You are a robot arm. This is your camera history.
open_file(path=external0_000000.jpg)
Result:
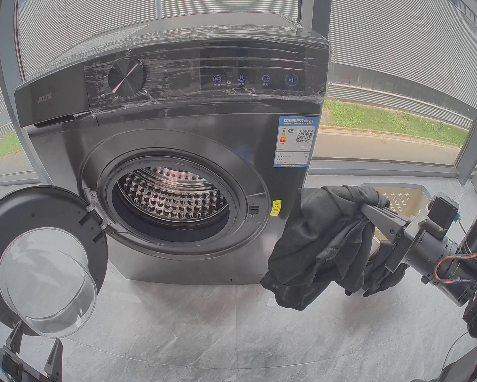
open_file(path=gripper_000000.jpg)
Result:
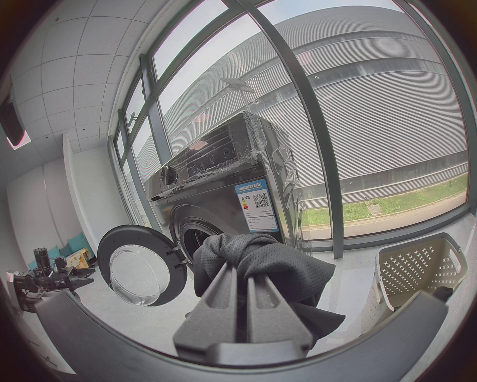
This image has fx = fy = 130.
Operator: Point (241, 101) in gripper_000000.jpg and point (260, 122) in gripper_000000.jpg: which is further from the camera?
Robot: point (241, 101) in gripper_000000.jpg
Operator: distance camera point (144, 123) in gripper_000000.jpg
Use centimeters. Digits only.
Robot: 161
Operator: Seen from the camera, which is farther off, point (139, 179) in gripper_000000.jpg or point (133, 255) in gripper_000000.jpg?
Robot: point (139, 179) in gripper_000000.jpg
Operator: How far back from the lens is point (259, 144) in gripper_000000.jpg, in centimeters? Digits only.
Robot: 22
